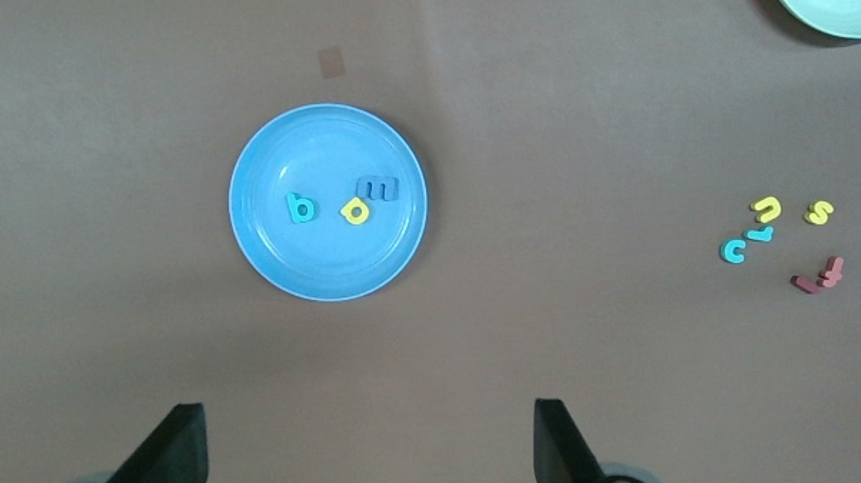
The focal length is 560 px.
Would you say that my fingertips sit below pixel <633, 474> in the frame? No
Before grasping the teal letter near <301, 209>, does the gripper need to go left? Yes
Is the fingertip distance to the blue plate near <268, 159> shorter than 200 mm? No
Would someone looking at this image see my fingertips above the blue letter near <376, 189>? No
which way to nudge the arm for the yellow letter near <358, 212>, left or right Left
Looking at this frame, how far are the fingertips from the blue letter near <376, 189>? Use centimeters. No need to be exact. 41 cm
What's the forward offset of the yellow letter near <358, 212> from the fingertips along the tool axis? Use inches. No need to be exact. 16 in
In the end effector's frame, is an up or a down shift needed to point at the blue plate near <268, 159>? Up
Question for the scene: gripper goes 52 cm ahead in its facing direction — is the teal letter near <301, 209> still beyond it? No
